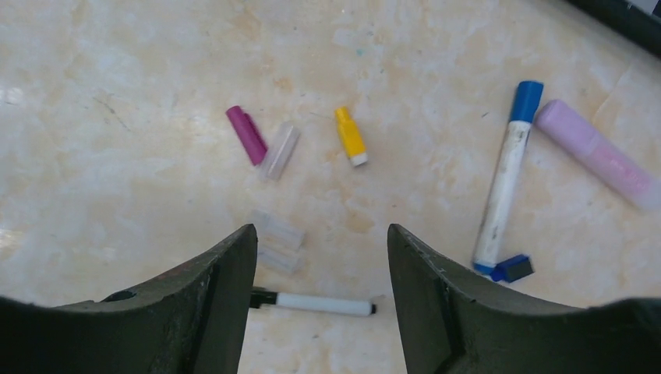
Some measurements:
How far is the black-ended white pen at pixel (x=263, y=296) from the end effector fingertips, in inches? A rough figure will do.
The black-ended white pen at pixel (x=263, y=296) is 4 inches away.

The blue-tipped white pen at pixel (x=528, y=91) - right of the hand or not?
yes

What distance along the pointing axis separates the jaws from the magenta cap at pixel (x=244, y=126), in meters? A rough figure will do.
Roughly 0.10 meters.

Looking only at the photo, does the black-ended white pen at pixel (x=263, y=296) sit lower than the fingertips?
Yes.

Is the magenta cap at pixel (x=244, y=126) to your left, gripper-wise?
yes

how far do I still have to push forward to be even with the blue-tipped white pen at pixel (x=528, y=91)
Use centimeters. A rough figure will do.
It's 13 centimeters.

